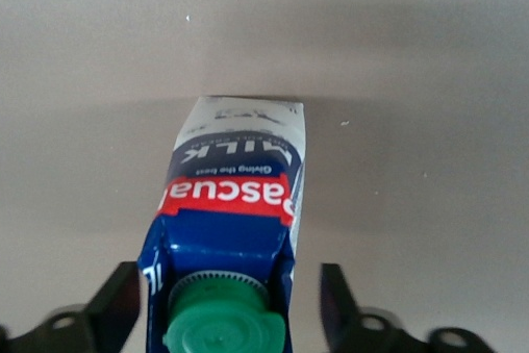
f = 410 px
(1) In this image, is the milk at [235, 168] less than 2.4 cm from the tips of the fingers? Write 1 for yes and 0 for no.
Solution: 0
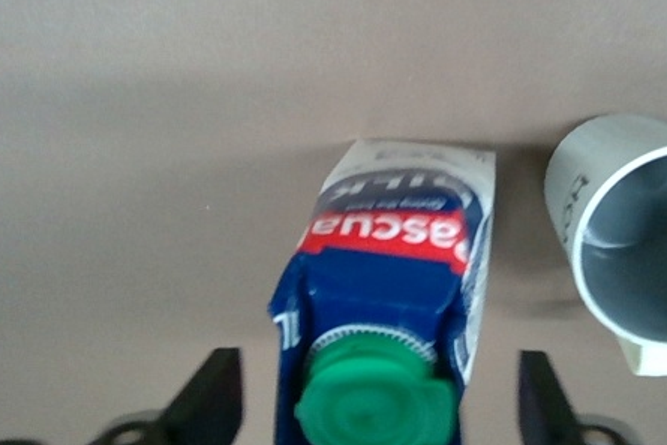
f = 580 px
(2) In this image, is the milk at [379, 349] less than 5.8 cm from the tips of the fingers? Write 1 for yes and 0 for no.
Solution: 1
